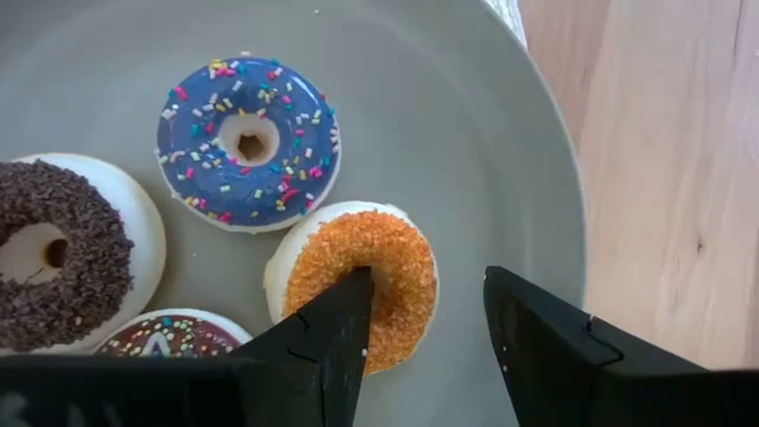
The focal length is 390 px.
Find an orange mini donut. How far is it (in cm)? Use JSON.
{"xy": [391, 267], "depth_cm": 9.9}
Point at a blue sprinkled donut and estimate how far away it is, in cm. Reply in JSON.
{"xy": [248, 140], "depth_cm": 10.3}
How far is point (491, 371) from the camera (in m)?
0.118
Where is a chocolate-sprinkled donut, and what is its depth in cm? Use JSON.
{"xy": [49, 256], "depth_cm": 9.3}
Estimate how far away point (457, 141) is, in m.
0.130
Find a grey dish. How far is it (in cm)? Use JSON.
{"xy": [476, 119], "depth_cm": 13.1}
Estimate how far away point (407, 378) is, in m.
0.116
